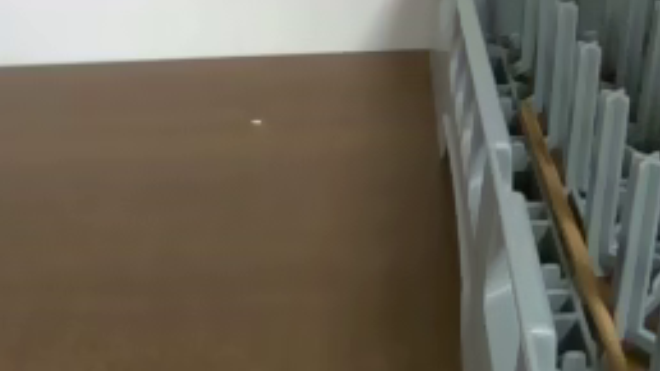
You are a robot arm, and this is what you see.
- farther target (pixel <200, 208>, pixel <413, 344>): pixel <200, 208>
- pixel <525, 37> z distance from camera: 55.3 cm
- depth at pixel <21, 157>: 51.7 cm
- estimated 3D distance, pixel <251, 285> to pixel <21, 157>: 19.9 cm
